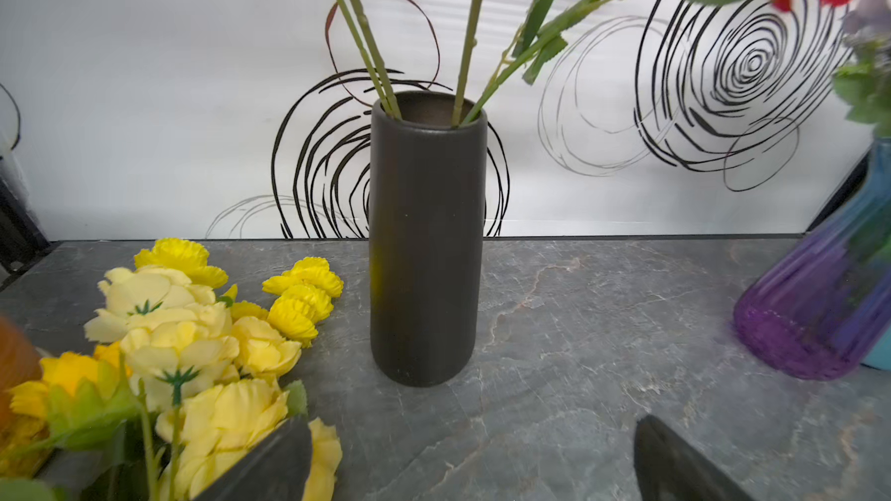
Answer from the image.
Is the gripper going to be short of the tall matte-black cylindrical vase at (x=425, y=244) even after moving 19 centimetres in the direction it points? no
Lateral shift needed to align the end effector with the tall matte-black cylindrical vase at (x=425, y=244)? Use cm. About 3.1 centimetres to the left.
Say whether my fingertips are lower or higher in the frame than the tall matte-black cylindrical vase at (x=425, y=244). The fingertips are lower in the frame.
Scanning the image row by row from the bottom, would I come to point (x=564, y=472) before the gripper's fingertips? Yes.
